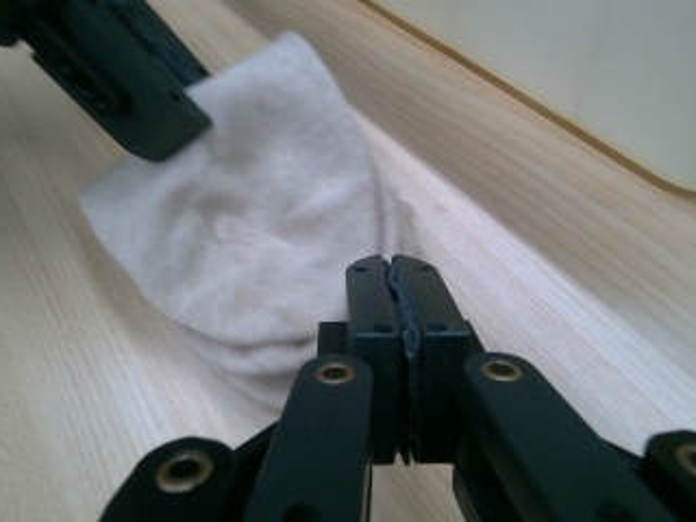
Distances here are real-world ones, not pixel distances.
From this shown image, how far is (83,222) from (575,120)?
0.583 feet

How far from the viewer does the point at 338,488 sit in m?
0.045

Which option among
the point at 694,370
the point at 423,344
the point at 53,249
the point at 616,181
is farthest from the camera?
the point at 53,249

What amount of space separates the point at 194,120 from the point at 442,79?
0.338ft

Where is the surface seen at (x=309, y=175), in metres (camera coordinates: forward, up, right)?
(0.133, 0.024, -0.011)

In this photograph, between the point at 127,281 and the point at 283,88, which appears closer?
the point at 283,88

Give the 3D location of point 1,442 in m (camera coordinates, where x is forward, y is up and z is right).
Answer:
(0.137, -0.053, -0.102)

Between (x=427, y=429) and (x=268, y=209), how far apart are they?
8.7 cm

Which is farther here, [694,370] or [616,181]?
[616,181]

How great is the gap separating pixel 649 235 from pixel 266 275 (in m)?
0.112

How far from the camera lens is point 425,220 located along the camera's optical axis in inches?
6.05

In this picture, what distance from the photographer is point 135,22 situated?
11.9cm

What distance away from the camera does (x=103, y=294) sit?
0.158 meters

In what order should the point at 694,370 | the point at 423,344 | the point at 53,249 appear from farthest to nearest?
the point at 53,249, the point at 694,370, the point at 423,344

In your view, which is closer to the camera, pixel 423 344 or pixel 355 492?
pixel 355 492

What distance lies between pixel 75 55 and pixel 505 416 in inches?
4.67

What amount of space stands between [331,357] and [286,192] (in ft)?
0.272

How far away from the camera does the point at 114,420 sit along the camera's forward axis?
13.6 centimetres

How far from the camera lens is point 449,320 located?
2.72 inches

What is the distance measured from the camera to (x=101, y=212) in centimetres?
13.5

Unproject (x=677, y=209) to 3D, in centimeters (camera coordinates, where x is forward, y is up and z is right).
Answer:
(14.2, 1.5, 10.0)

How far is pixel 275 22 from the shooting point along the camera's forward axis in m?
0.219

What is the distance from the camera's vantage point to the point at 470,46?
173mm
